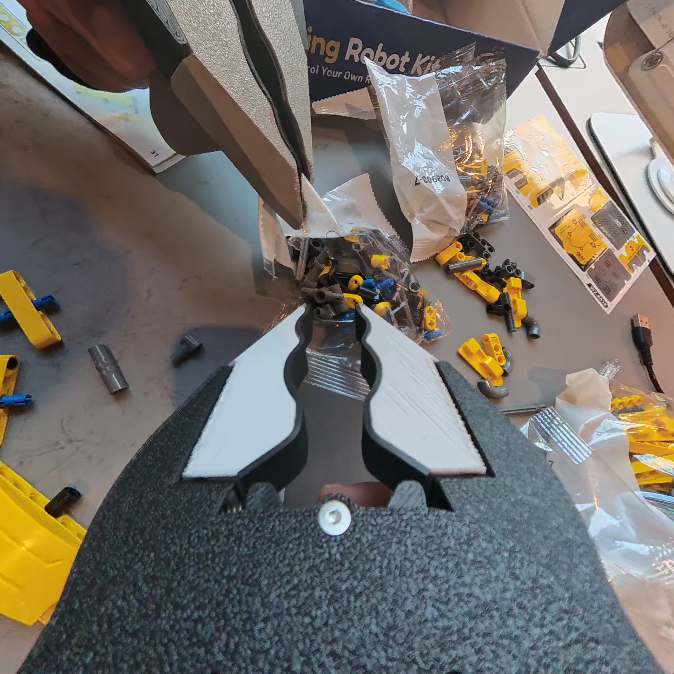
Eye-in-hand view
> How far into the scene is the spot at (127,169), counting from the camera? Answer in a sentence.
It's 6.5 inches away.
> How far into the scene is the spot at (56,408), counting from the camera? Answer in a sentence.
It's 5.0 inches away.
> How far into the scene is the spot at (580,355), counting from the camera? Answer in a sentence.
It's 9.0 inches away.
